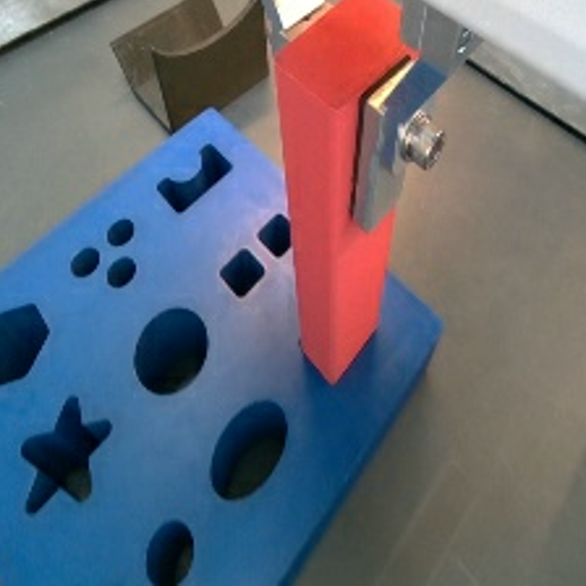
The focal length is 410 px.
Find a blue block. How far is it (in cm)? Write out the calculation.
Pixel: (155, 409)
Edges: (18, 262), (316, 538)
Apparent size = sqrt((316 - 18)^2 + (538 - 262)^2) = 406 px
Real size ≈ 22.8 cm
Depth = focal length * real size / apparent size = 410 * 22.8 / 406 = 23.0 cm
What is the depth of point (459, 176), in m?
0.373
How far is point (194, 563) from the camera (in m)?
0.189
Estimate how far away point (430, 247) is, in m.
0.336
